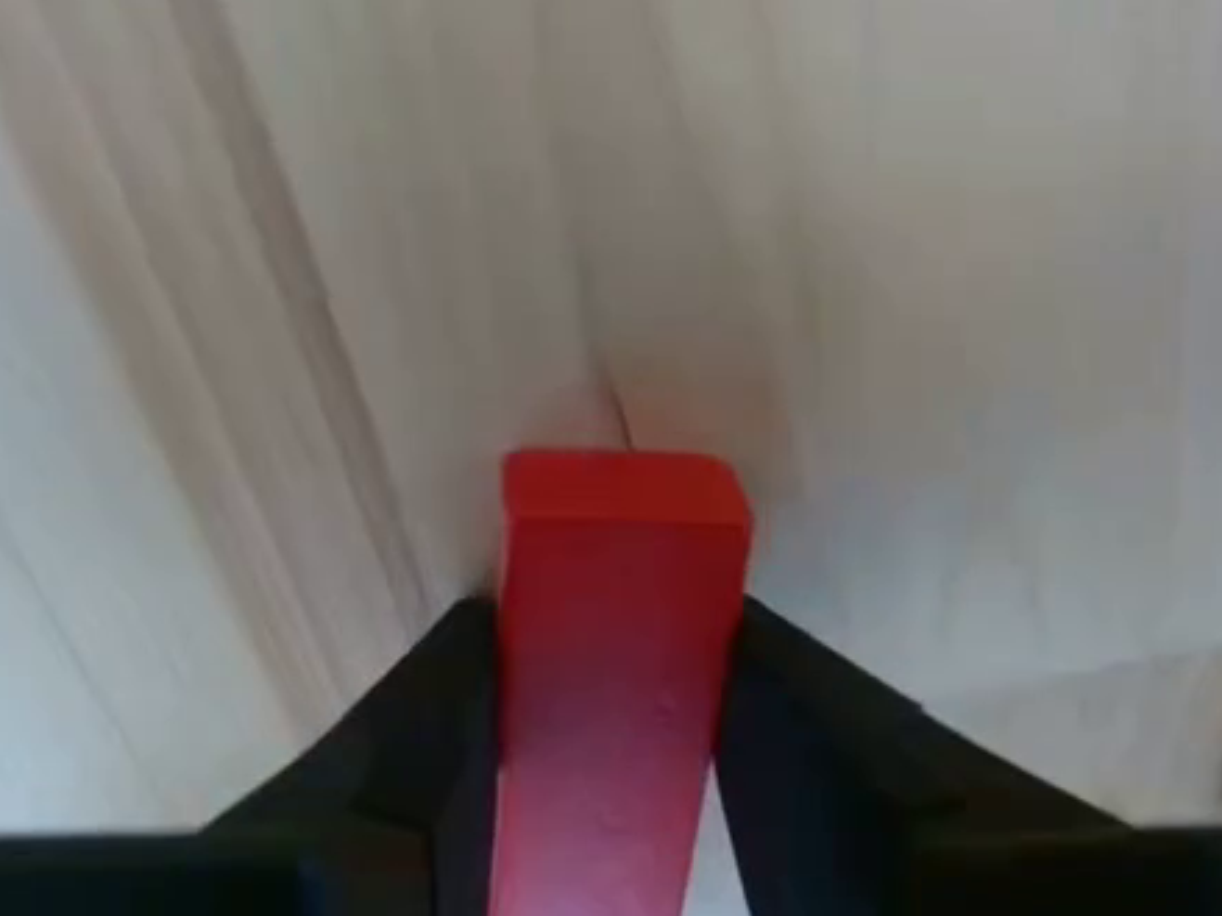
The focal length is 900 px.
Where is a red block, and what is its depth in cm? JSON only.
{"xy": [627, 519], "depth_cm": 7.8}
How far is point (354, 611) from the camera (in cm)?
10.5
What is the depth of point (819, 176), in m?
0.083
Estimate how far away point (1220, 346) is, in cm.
8.9
